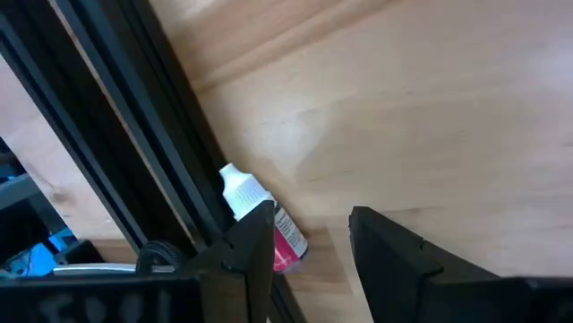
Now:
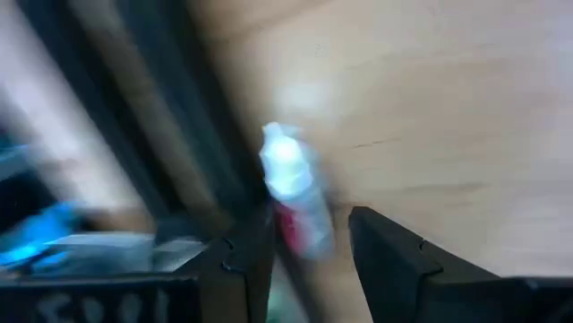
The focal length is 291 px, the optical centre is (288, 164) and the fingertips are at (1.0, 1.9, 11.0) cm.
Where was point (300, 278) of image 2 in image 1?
[279, 295]
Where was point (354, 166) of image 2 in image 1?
[313, 197]
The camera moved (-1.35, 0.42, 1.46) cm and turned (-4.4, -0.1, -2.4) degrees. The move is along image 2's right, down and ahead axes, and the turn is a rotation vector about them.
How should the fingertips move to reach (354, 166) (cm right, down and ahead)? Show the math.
Match in image 1: (313, 197)
Lens distortion: small
Without the rotation = (313, 197) rotated by (4.4, 0.1, 2.4) degrees = (312, 176)
Disparity in x = 312 - 354 = -42 px
Pixels from centre = 312 - 288 = 24 px
Depth = (focal length * move right - pixels from centre * move ahead) / disparity = (291 * (-1.35) - 24 * 1.46) / (-42) = (-392.85 - 35.04) / (-42) = -427.89 / (-42) = 10.2 cm
Right of the camera = (x - centre x) * depth / focal length = (354 - 288) * 10.2 / 291 = 2.3 cm
Down from the camera = (y - centre y) * depth / focal length = (166 - 164) * 10.2 / 291 = 0.1 cm
Offset = (right, down, depth) - fingertips = (2.3, 0.1, 10.2) - (1.0, 1.9, 11.0) = (1.3, -1.8, -0.8) cm
If I closed now, would that point be between the fingertips? no
